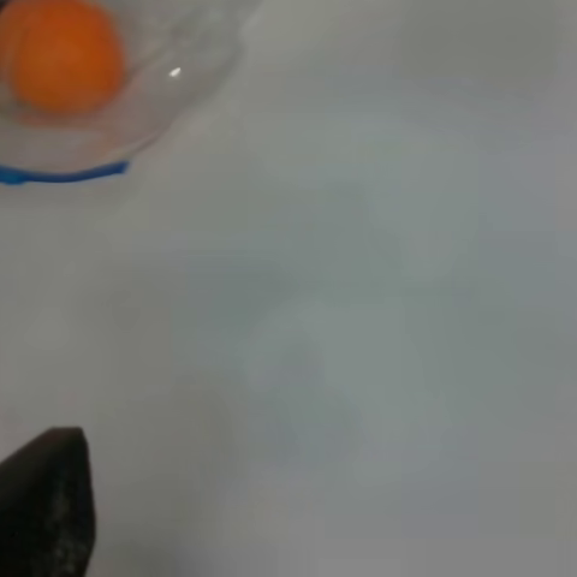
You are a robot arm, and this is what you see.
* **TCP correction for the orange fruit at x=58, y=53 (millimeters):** left by 150, up by 42
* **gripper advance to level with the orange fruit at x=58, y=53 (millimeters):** 329
